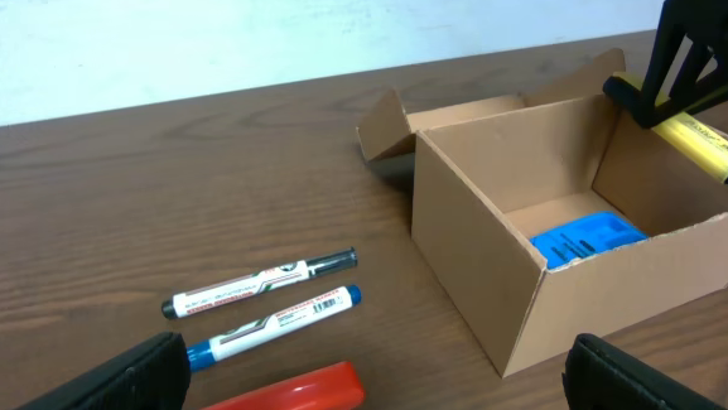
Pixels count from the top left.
Along the optical axis, the surface at [250, 124] is offset behind the surface at [178, 391] by 0.408 meters.
Going straight from the surface at [617, 251] to the surface at [699, 49] covers 0.165 meters.
A straight line from the surface at [572, 37] to the surface at [250, 124] would be 0.571 meters long.
From the viewpoint of this photo, the surface at [617, 251] is 0.188 meters away.
The distance between the camera and the surface at [699, 49] comes out to 0.252 meters.
The surface at [302, 128] and the surface at [178, 391] are 0.422 meters apart.
The depth at the surface at [572, 37] is 0.701 meters.
The z-distance from the camera to the surface at [44, 336] is 0.277 meters.
